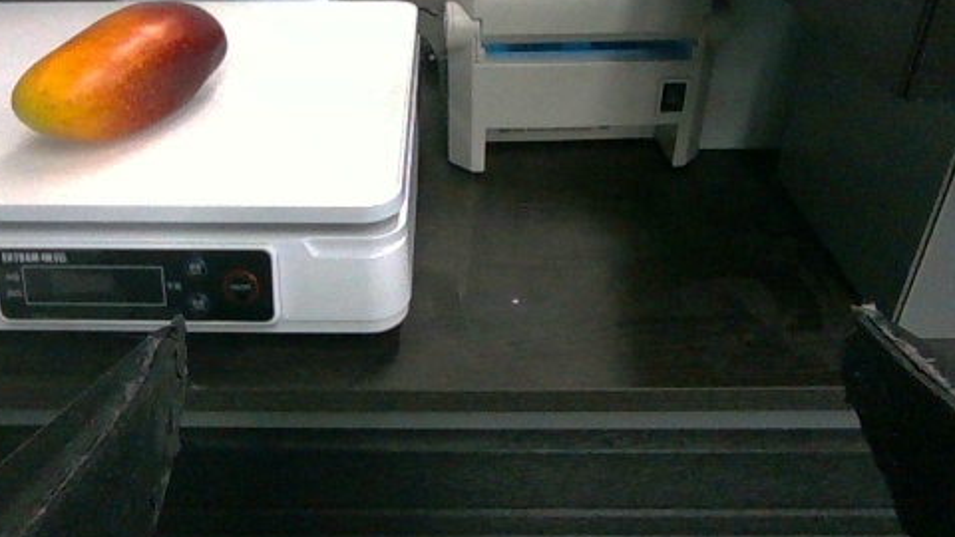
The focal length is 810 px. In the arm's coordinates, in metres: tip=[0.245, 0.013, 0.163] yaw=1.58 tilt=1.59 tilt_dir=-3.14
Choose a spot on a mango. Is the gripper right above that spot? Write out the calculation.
Mango: at (140, 64)
Going straight down, the gripper lands: below the image
Offset right in the image: about -0.156 m
Offset up in the image: about 0.294 m
Image right, in the arm's axes = (cos(yaw), sin(yaw)) = (cos(1.58), sin(1.58)) = (-0.009, 1.000)
Image up, in the arm's axes = (-sin(yaw), cos(yaw)) = (-1.000, -0.009)
Move = offset right * image right + offset up * image up = -0.156 * (-0.009, 1.000) + 0.294 * (-1.000, -0.009) = (-0.293, -0.159) m
Target = tip + move = (0.245, 0.013) + (-0.293, -0.159) = (-0.048, -0.146) m
Length of the move = sqrt((-0.293)^2 + (-0.159)^2) = 0.333 m
Lined up (within 0.02 m)? 0.333 >= 0.02, so no
